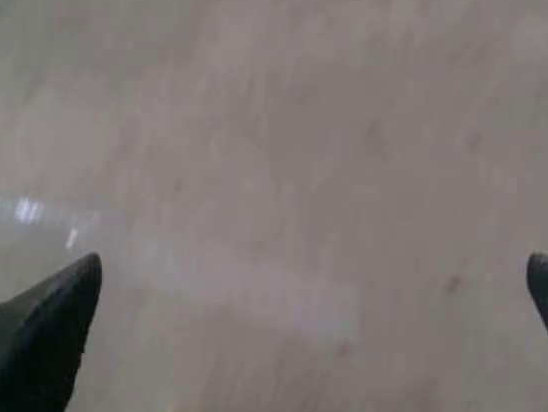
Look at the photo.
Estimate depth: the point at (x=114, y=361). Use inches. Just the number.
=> 16.0
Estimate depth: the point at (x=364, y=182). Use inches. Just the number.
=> 19.2
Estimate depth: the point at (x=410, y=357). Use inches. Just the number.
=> 14.8
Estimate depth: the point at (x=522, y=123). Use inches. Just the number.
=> 19.8
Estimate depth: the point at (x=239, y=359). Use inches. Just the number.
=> 15.5
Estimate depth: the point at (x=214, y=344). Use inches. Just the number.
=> 15.9
